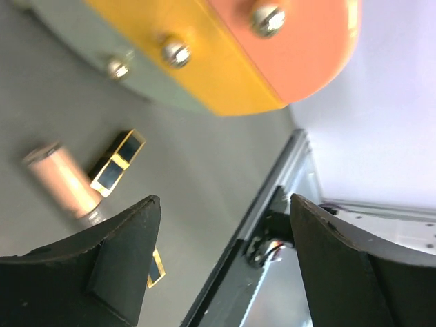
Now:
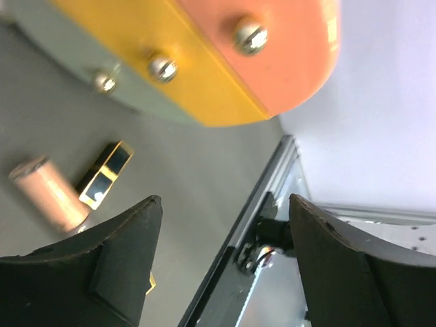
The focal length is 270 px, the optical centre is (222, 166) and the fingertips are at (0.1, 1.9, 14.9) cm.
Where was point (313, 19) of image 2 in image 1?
[333, 1]
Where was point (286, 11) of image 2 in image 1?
out of view
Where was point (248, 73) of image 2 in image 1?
[263, 57]
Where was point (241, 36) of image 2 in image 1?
[258, 18]
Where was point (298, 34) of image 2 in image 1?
[316, 17]
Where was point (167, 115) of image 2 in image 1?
[179, 103]
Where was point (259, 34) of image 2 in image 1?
[277, 16]
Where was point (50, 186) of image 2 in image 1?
[62, 172]
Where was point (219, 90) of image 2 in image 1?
[232, 75]
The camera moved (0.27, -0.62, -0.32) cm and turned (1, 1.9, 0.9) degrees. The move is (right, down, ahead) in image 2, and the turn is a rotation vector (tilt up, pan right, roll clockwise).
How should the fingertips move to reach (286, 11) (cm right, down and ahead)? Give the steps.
Match in image 1: out of view, so can't triangulate
Depth ≈ 15.5 cm
Right of the camera = (x - centre x) × depth / focal length = (286 - 222) × 15.5 / 270 = 3.7 cm
Down from the camera = (y - centre y) × depth / focal length = (11 - 166) × 15.5 / 270 = -8.9 cm
Offset = (right, down, depth) - fingertips = (3.7, -8.9, 15.5) - (0.1, 1.9, 14.9) = (3.6, -10.8, 0.6) cm
Between the fingers? no
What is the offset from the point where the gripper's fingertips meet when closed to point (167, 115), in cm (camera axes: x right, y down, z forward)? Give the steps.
Match in image 1: (179, 103)
Lens distortion: small
Without the rotation = (179, 103) rotated by (-1, -1.9, -0.9) degrees = (169, 108)
Shift in y = 108 - 115 = -7 px, too small to triangulate
Depth ≈ 30.8 cm
Right of the camera = (x - centre x) × depth / focal length = (167 - 222) × 30.8 / 270 = -6.3 cm
Down from the camera = (y - centre y) × depth / focal length = (115 - 166) × 30.8 / 270 = -5.8 cm
Offset = (right, down, depth) - fingertips = (-6.3, -5.8, 30.8) - (0.1, 1.9, 14.9) = (-6.4, -7.7, 15.9) cm
Between the fingers? no
